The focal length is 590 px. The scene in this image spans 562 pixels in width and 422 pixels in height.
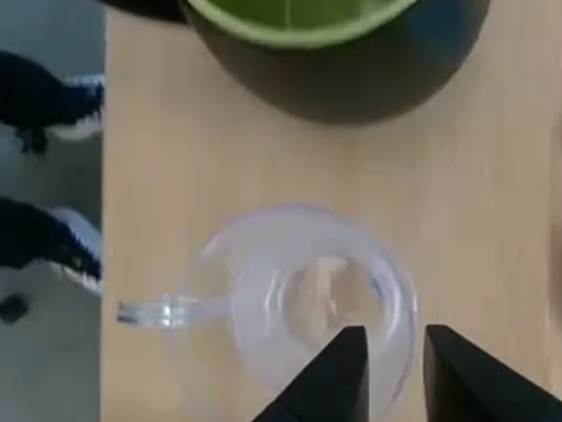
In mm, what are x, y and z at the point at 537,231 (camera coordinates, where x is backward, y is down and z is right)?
(-229, 8, 105)

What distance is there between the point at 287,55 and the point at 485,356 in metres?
0.10

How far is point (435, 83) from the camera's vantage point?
191 millimetres

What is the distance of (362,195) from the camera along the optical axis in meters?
0.25

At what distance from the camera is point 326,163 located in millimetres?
254

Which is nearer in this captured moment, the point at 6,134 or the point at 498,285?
the point at 498,285

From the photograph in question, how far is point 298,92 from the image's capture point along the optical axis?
17.8 cm

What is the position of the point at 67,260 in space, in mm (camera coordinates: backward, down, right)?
(-1252, 104, -435)

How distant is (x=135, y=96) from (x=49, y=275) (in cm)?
118.7

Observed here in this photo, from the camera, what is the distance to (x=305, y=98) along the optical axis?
7.19 inches

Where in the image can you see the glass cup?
(298, 307)

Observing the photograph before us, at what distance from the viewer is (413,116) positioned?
0.24 m

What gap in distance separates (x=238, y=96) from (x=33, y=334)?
1263 mm

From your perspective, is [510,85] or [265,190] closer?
[510,85]

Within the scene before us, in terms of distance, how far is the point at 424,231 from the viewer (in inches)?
9.50

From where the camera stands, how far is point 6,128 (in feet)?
4.42

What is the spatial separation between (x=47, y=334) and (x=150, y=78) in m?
1.22

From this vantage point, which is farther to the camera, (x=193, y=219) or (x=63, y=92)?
(x=63, y=92)
